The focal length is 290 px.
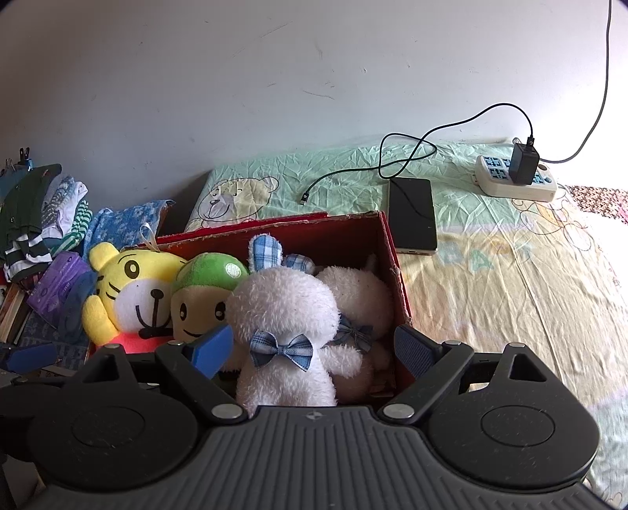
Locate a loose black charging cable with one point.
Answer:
(408, 156)

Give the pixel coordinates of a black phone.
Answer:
[413,214]

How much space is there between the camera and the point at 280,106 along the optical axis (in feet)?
1.702

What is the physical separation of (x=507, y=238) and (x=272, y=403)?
1.338 ft

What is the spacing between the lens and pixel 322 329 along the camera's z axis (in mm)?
190

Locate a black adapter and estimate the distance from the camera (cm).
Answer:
[524,163], 37.5 cm

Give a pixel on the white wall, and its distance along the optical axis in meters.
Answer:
(274,79), 0.474 meters

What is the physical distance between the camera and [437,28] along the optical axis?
0.377m

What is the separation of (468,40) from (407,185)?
1.069 ft

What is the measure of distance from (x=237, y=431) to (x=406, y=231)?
39.5 centimetres

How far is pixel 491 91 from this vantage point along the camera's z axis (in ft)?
1.512

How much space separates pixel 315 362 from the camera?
18.8 centimetres

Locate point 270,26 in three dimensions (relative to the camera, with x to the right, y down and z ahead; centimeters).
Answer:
(-7.8, -39.8, 39.1)

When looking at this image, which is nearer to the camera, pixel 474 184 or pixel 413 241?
pixel 413 241

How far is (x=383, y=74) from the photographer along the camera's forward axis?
0.463 metres

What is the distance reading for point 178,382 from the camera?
66 mm

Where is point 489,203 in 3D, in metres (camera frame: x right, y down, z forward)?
(0.300, -0.090, 0.438)

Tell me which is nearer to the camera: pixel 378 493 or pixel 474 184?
pixel 378 493

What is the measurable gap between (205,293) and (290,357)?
8.6cm

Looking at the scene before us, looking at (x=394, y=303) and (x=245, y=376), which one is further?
(x=394, y=303)

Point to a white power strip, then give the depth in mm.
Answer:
(513, 187), 418 mm

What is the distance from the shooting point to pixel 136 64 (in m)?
0.411
